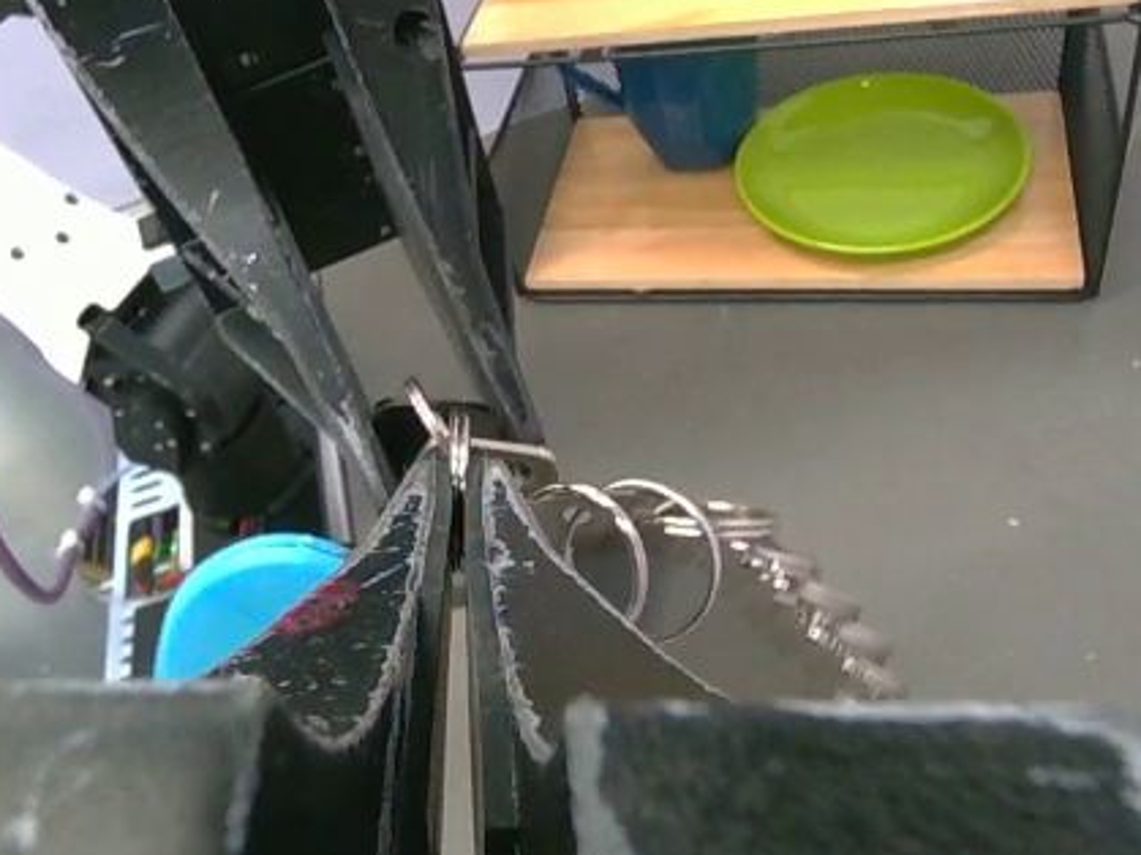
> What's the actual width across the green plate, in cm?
15.1
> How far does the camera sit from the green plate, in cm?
58.7
